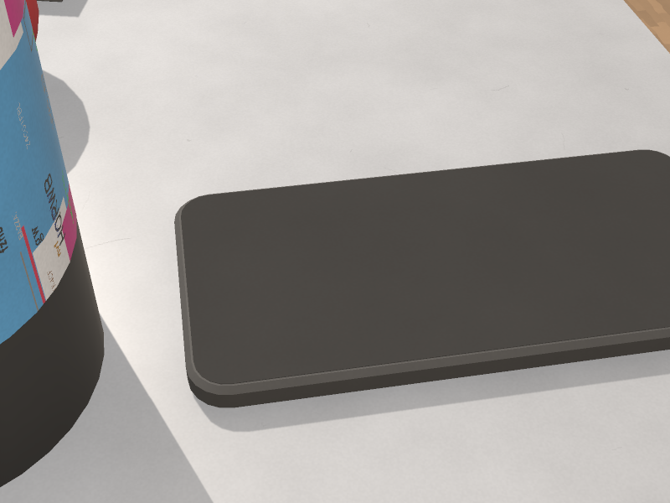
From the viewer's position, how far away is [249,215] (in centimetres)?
26.6

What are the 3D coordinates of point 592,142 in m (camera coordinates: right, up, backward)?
(0.083, 0.035, -0.306)

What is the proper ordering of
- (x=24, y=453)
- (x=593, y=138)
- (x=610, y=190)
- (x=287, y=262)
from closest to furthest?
(x=24, y=453)
(x=287, y=262)
(x=610, y=190)
(x=593, y=138)

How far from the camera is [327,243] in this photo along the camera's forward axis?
10.16 inches

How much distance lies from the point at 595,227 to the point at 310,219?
8.0 centimetres

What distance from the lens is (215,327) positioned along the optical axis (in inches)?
9.28

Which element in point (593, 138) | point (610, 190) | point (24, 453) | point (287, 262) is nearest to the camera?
point (24, 453)

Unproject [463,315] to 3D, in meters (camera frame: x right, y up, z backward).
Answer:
(0.032, -0.016, -0.239)

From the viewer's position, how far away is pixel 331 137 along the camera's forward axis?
0.307 metres

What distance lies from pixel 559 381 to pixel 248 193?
10.2 cm

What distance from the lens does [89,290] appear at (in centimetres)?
22.5

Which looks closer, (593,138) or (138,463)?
(138,463)

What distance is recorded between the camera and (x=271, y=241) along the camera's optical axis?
0.849 ft

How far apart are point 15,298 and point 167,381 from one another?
0.056 metres

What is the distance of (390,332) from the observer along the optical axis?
235 millimetres

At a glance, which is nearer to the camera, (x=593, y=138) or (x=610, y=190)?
(x=610, y=190)

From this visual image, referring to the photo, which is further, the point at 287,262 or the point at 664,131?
the point at 664,131

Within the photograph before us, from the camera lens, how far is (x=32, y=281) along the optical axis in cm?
19.1

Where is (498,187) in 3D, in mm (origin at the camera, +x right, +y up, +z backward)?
(48, 19, -276)

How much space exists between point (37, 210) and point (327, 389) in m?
0.081

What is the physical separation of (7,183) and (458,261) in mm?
123

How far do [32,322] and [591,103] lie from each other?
0.677 feet

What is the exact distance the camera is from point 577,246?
0.848 feet
